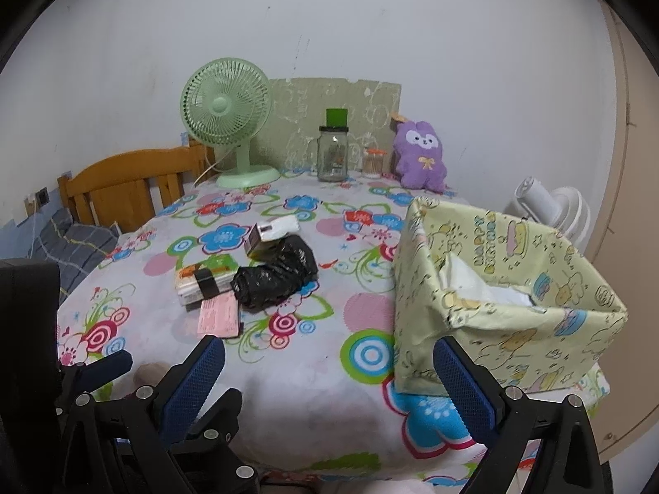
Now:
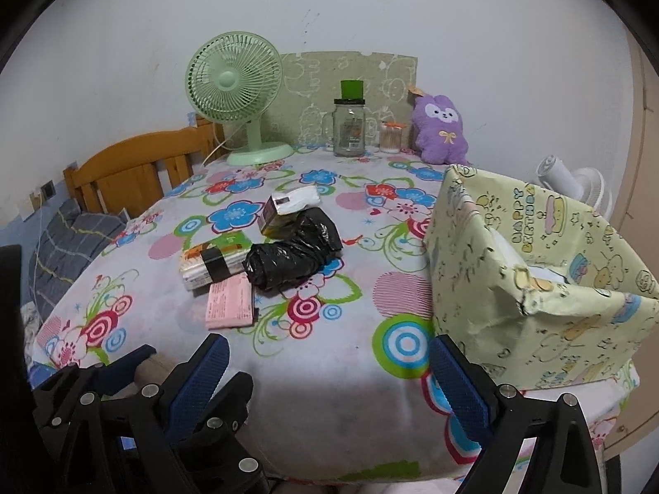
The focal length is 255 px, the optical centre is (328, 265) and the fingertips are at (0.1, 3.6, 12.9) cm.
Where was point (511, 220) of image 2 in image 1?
[472, 245]
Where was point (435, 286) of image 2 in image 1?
[397, 306]
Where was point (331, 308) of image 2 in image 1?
[306, 324]
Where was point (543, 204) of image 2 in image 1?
[504, 229]
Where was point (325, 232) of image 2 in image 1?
[303, 257]
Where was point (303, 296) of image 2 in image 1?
[282, 313]
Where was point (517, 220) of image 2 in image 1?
[478, 245]
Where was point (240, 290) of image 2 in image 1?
[227, 306]
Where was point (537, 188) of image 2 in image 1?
[498, 215]
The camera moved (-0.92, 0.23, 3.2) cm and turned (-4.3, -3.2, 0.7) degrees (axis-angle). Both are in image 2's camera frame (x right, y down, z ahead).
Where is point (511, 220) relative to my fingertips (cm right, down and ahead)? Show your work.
In image 1: (472, 245)
Lens distortion: too large to triangulate
Depth by eye ≈ 19.2 cm
Right of the camera ≈ 17.2 cm
Down from the camera ≈ -4.3 cm
Offset = (right, down, depth) − fingertips = (17.2, -4.3, 19.2) − (0.1, 3.6, 12.9) = (17.1, -7.9, 6.3) cm
Would closing now pinch that exact spot? no
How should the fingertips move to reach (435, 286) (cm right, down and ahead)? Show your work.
In image 1: (397, 306)
Lens distortion: too large to triangulate
Depth by eye ≈ 18.2 cm
Right of the camera ≈ 8.2 cm
Down from the camera ≈ 1.6 cm
Offset = (right, down, depth) − fingertips = (8.2, 1.6, 18.2) − (0.1, 3.6, 12.9) = (8.1, -2.0, 5.3) cm
Would closing now pinch that exact spot? no
